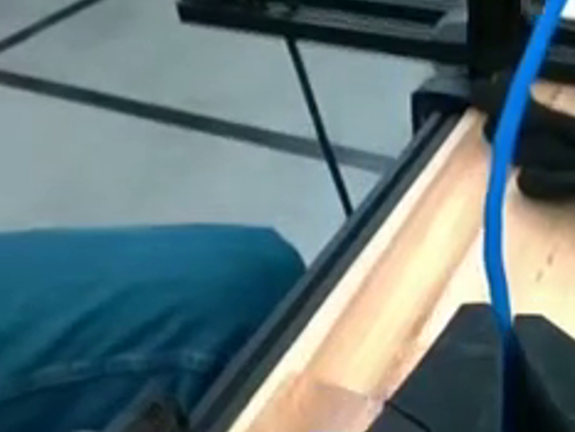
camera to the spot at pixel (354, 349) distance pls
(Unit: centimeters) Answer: It's roughly 37cm from the lens.
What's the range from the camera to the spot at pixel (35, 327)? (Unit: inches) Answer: That's 24in.
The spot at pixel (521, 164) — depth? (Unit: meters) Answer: Approximately 0.46m.
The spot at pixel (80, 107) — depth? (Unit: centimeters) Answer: It's about 221cm away.
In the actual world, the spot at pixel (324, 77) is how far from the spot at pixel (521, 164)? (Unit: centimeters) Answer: Close to 176cm.
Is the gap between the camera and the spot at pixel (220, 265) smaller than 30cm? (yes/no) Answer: no
